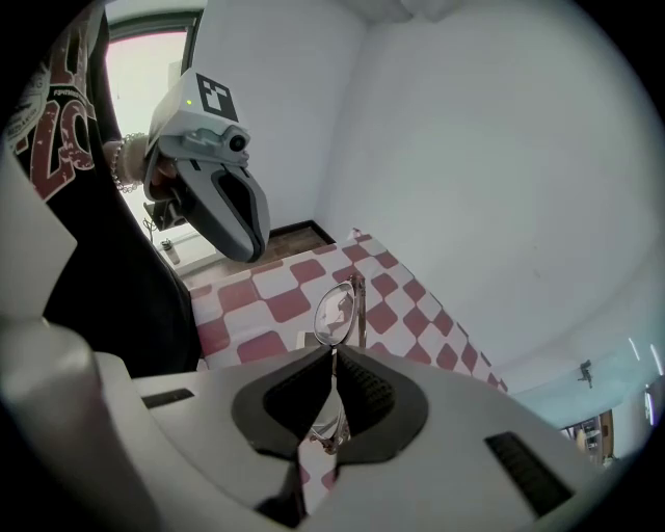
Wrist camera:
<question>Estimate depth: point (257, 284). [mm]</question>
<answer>Approximately 344 millimetres.</answer>
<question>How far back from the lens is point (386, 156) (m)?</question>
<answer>Approximately 0.892 metres.</answer>
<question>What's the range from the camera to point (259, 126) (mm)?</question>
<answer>Approximately 762 millimetres.</answer>
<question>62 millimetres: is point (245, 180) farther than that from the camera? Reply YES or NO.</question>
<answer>YES.</answer>
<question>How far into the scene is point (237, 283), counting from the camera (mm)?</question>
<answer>Approximately 330 millimetres.</answer>
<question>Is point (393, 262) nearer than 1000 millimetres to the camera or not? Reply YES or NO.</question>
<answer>YES.</answer>
